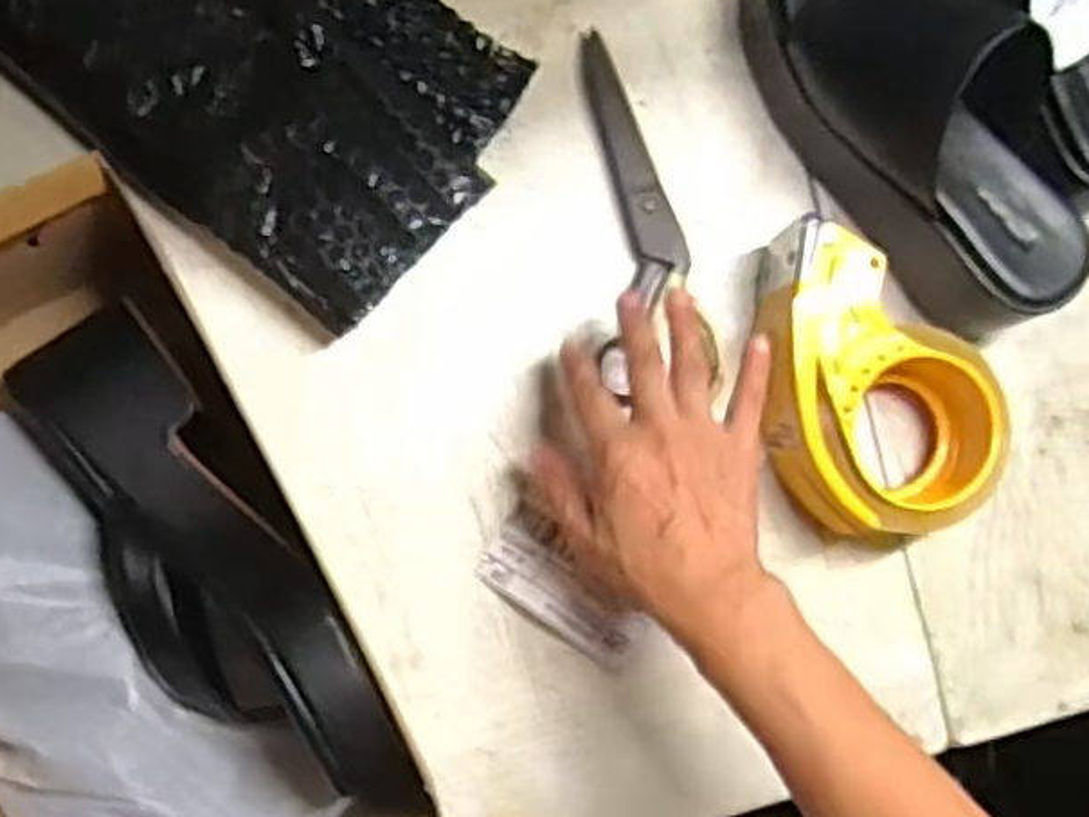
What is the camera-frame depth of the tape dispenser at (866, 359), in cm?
52.9
